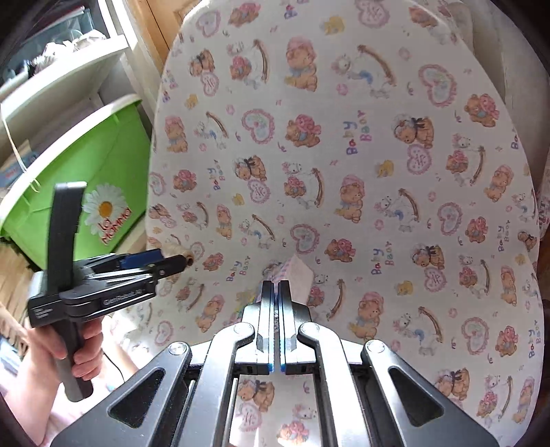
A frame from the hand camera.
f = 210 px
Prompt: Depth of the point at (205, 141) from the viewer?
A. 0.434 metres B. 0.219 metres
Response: B. 0.219 metres

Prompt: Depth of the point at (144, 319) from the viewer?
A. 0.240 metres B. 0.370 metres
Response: A. 0.240 metres

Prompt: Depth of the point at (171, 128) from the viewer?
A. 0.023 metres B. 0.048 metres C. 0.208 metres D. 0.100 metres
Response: C. 0.208 metres

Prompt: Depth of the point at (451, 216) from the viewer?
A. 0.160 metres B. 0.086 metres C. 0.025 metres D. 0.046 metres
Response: A. 0.160 metres

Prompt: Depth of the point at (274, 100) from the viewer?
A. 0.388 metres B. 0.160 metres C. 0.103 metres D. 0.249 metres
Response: B. 0.160 metres

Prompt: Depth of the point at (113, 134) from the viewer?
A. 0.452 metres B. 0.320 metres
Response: B. 0.320 metres

